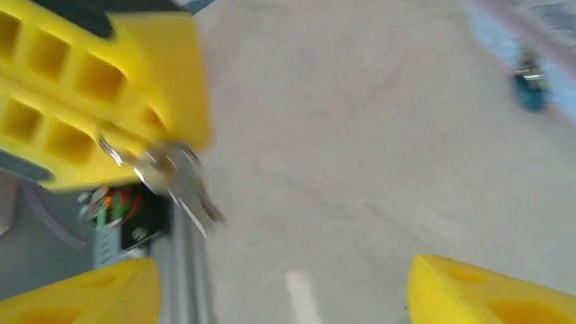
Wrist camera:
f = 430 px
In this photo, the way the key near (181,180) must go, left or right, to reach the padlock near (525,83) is right.
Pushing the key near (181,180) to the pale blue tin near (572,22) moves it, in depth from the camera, farther
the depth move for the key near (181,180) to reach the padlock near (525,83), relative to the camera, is farther
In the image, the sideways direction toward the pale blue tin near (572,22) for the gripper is right.
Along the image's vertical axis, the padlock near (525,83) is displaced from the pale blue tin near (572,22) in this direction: down.
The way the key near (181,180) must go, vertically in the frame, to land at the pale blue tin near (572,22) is up.
